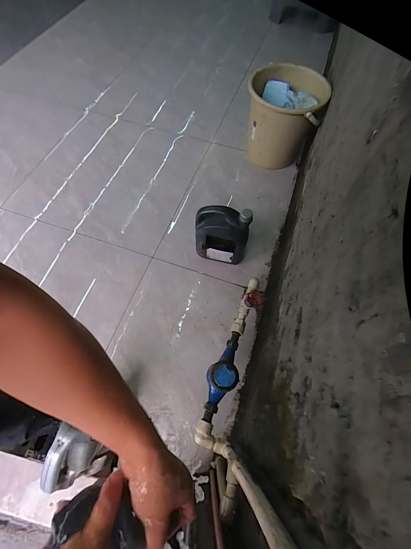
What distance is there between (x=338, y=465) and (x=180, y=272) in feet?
3.076

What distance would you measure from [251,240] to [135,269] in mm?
571

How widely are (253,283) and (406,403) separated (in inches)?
29.35

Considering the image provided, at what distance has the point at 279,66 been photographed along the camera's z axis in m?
1.354

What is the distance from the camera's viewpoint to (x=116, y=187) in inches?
55.44

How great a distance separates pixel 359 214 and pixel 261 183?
3.646 feet

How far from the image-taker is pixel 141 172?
137.9 cm

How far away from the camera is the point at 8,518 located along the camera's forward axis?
0.770 m

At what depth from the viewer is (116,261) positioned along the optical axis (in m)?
1.153

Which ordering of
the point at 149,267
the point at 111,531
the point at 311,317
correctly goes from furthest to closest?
the point at 149,267
the point at 311,317
the point at 111,531

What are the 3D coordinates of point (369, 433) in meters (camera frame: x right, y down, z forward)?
(0.144, 0.139, 0.225)

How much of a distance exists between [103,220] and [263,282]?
830 mm

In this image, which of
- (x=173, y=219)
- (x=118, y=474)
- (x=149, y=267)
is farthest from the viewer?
(x=173, y=219)

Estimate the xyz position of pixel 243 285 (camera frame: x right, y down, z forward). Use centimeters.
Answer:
(16.3, 4.6, 110.3)

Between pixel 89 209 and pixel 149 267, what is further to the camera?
pixel 89 209

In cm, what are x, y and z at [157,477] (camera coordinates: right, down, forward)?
(-5.2, 22.3, 28.3)

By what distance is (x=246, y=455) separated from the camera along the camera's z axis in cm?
60.0

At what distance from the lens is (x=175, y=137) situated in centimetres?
156.4

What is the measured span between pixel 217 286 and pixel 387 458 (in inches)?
36.20

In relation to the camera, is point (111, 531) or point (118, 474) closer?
point (111, 531)

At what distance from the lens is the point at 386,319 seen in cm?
25.0

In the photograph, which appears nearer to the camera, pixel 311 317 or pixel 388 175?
pixel 388 175

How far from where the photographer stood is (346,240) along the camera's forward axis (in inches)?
16.75
